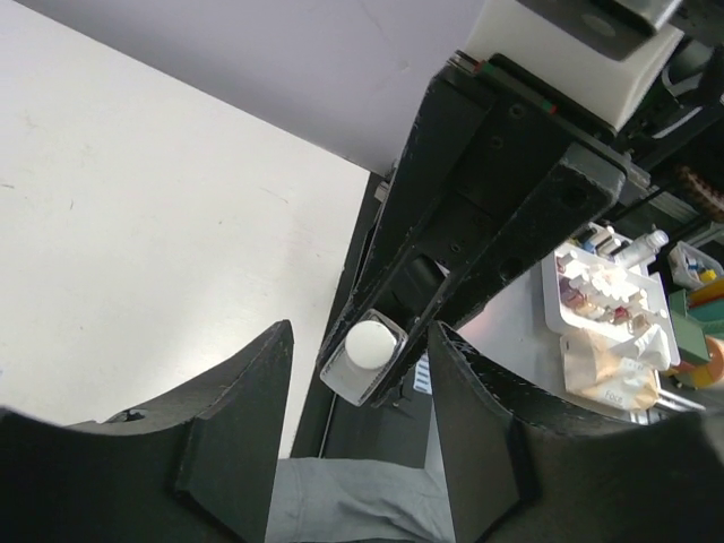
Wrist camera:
If the image is covered over from the top downward, is the small bottle at (647, 246) hidden before the white cap at (370, 344)? yes
If a depth map placed the white cap at (370, 344) at the distance where the small bottle at (647, 246) really is, would the mapped distance for the white cap at (370, 344) be too low or too high? too high
One statement says the small bottle at (647, 246) is right of the image centre; another says it is left. Which should be rejected, the second or the first? the second
Suppose a depth sensor's output is colored so far things are bright and near things are dark. Which of the white cap at (370, 344) or the small bottle at (647, 246) shows up brighter? the small bottle
If the arm must stay on the far side of the white cap at (370, 344) from the small bottle at (647, 246), which side of the white cap at (370, 344) should it be on, right or left? left
